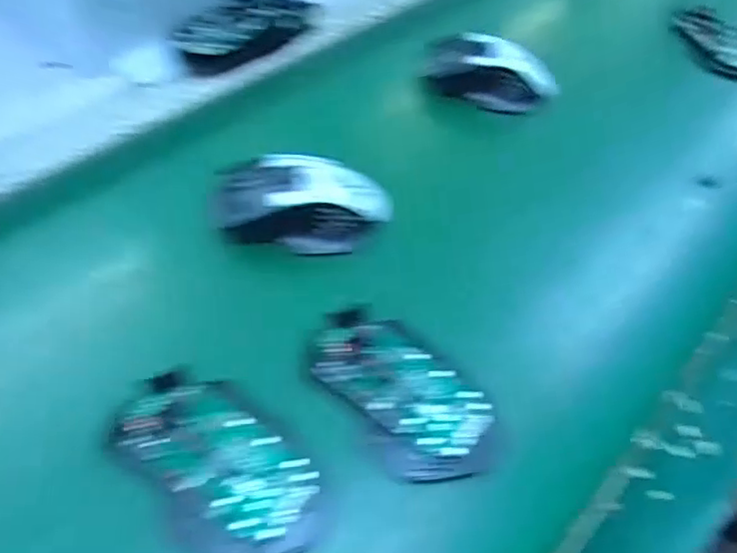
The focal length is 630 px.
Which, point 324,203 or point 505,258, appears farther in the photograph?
point 505,258

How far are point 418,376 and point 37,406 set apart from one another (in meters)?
0.239

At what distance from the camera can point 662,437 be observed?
0.357 metres

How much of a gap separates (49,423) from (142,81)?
0.276m

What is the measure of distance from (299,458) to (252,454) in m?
0.024

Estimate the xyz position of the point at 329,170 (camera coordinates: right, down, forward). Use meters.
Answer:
(-0.027, -0.073, 0.434)

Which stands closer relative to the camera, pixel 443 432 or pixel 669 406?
pixel 443 432

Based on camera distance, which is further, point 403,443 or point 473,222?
point 473,222

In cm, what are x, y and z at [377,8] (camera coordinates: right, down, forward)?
(0.9, -26.5, 62.3)

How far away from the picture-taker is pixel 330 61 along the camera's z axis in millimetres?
542

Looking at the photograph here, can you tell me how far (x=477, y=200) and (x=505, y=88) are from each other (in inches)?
6.54

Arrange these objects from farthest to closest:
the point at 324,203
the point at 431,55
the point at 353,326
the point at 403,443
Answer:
1. the point at 431,55
2. the point at 324,203
3. the point at 353,326
4. the point at 403,443

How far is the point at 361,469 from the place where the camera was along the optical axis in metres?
0.333

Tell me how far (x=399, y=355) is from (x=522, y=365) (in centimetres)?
35.6

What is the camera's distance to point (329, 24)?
23.51 inches

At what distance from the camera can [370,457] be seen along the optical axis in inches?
13.17

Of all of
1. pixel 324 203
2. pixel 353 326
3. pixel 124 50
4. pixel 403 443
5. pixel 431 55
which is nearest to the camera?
pixel 403 443

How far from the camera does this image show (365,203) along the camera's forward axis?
1.417 ft

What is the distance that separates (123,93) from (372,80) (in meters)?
0.209

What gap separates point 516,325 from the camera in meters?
0.691

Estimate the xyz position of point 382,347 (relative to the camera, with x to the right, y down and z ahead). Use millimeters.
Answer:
(8, 41, 362)

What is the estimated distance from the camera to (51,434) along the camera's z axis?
0.383 metres

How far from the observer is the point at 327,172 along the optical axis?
43.1 cm
